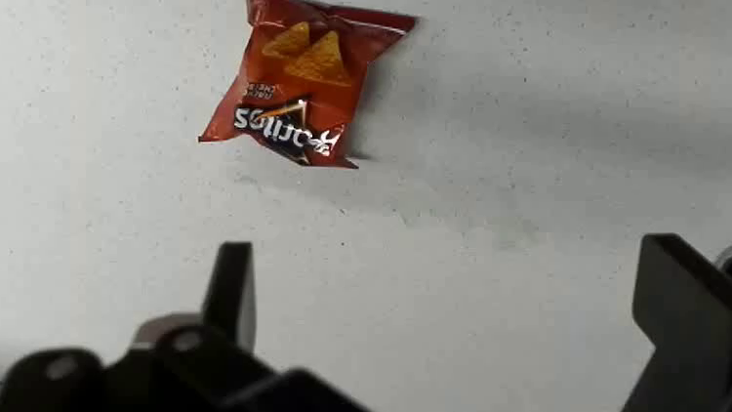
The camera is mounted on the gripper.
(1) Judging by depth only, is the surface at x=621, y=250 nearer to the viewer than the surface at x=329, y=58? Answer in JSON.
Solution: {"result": false}
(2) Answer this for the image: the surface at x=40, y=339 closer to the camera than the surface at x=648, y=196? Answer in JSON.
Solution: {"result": false}
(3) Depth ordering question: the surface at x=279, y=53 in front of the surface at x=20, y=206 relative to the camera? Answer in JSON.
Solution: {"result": true}
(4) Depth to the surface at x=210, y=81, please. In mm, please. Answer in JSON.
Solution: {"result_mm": 576}
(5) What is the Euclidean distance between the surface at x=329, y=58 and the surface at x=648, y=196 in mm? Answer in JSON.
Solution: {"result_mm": 298}
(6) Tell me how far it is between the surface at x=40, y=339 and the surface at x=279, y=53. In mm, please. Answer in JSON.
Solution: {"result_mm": 460}
